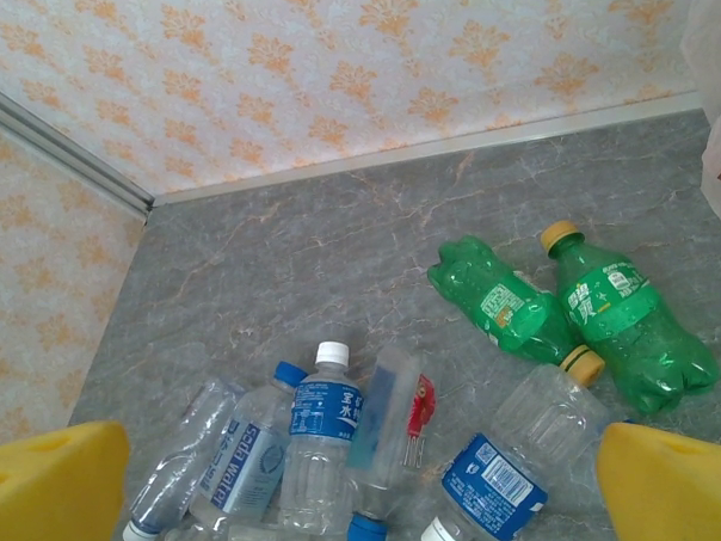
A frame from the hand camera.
Question: Guess how far the spot at (104, 36) is from the lens.
Answer: 52.7 centimetres

Question: Who's closer to the camera, the spot at (227, 141) or the spot at (609, 504)?
Answer: The spot at (609, 504)

Question: Distance between the spot at (609, 504) and the spot at (548, 354) please
Answer: 28.4 centimetres

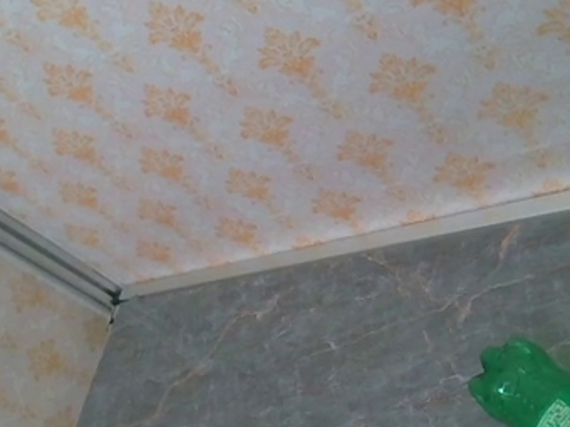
Question: Guess how far the spot at (166, 288) is from the lens.
Answer: 87.3 centimetres

Question: Who's closer to the camera, the spot at (98, 233) or the spot at (565, 72)?
Answer: The spot at (565, 72)

Question: Distance between the spot at (202, 99) and the spot at (166, 288) please
Answer: 34.1 centimetres

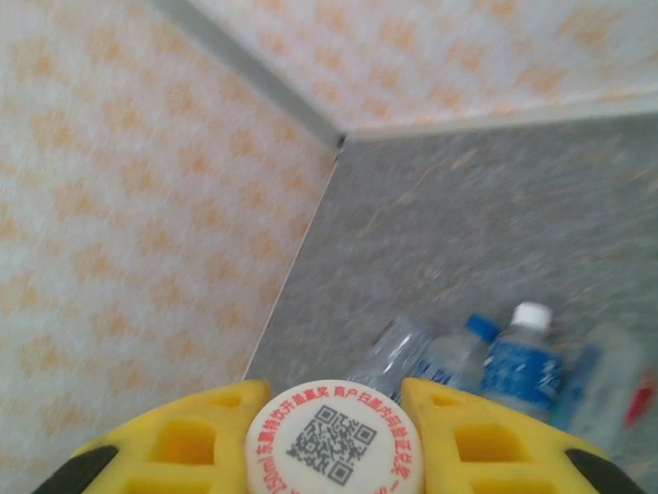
Question: Guess how far the spot at (48, 279) is from the lens.
Answer: 60.7 centimetres

Question: Who's closer to the camera, the spot at (86, 336) or the spot at (551, 304)?
Answer: The spot at (551, 304)

Question: Distance between the spot at (351, 102) and the spot at (654, 360) please
Answer: 57.6 centimetres

